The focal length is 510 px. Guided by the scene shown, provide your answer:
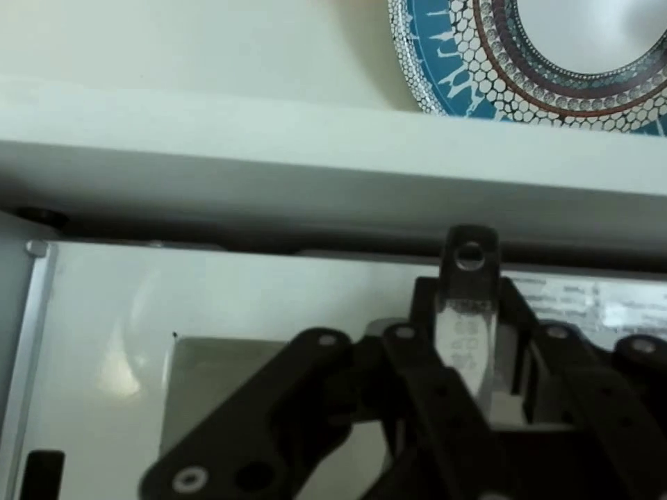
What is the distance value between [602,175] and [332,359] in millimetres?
96

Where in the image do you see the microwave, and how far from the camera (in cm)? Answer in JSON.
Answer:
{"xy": [119, 298], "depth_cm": 17.2}

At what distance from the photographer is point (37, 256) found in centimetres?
17.1

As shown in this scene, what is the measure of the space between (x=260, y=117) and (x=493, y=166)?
2.61 inches

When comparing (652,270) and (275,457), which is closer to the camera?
(275,457)

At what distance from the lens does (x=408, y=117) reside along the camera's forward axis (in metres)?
0.142

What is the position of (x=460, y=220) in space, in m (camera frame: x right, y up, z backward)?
(0.046, 0.011, -0.180)

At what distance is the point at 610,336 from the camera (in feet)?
0.591

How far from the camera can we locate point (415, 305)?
142mm

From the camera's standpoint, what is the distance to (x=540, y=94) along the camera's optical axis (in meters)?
0.529

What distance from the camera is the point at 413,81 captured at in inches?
20.75

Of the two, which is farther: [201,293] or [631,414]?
[201,293]

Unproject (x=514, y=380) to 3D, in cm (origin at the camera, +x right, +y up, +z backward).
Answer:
(5.3, -3.8, -14.6)

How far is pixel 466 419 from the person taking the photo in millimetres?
88

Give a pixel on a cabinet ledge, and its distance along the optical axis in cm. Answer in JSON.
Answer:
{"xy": [333, 142], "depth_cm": 14.0}

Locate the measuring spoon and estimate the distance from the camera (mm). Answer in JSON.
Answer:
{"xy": [465, 341], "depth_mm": 149}

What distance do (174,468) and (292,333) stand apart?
88 mm

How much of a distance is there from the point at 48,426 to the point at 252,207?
93 millimetres

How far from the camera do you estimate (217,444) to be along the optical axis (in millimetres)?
90

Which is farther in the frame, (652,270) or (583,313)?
(652,270)
